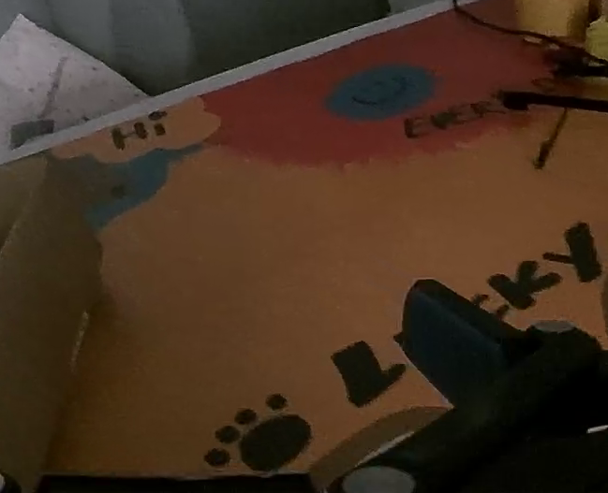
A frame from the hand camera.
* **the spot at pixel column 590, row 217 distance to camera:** 42 centimetres
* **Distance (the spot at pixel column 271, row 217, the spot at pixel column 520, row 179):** 18 centimetres
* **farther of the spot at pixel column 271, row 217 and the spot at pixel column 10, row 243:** The spot at pixel column 271, row 217
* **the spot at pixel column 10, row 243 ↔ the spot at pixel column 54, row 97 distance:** 83 centimetres
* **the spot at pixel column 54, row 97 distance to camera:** 110 centimetres
